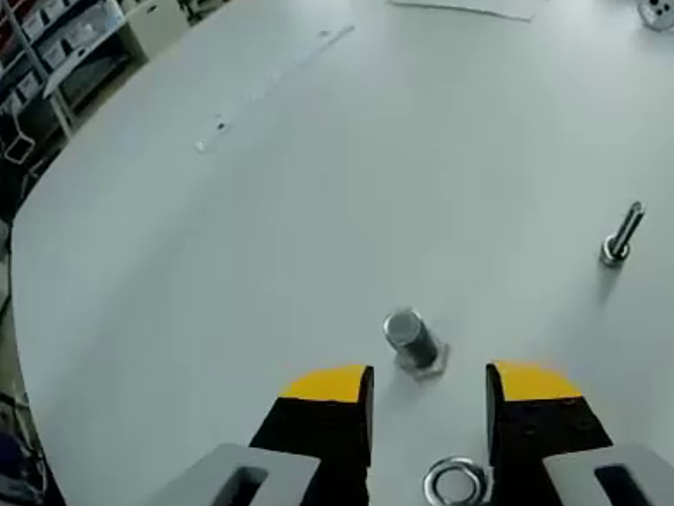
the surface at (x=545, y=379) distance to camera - 8 centimeters
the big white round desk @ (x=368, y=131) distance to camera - 34 centimeters
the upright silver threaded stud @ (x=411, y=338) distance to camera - 16 centimeters
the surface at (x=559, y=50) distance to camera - 31 centimeters
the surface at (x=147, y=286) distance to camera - 34 centimeters
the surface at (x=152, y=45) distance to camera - 213 centimeters
